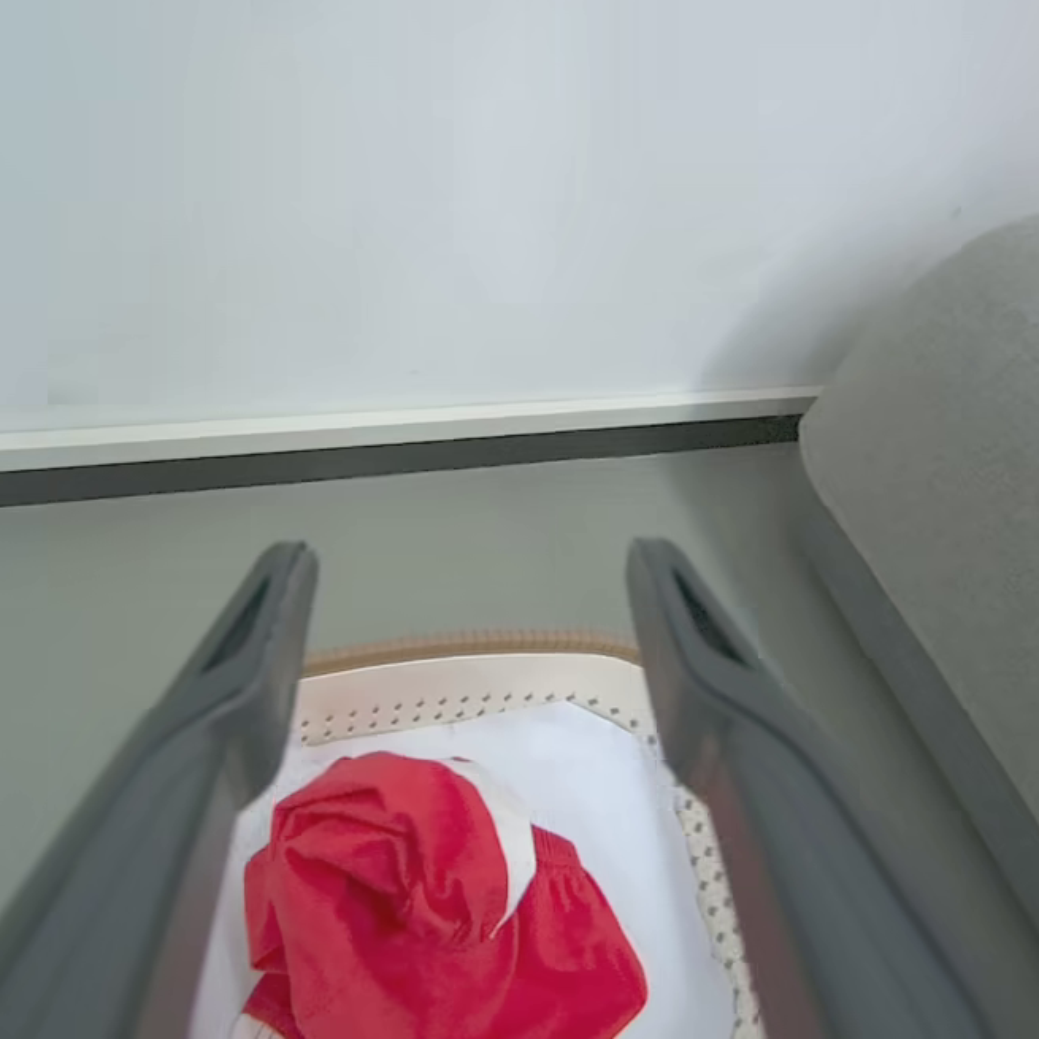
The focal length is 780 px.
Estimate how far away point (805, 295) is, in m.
0.647
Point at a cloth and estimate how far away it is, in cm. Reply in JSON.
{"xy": [576, 766], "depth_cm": 44.6}
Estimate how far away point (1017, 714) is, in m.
0.452
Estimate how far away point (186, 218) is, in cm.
45.2
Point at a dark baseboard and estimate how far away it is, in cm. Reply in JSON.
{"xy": [486, 454], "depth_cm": 68.9}
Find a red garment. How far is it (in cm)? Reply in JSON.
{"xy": [379, 885], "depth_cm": 29.5}
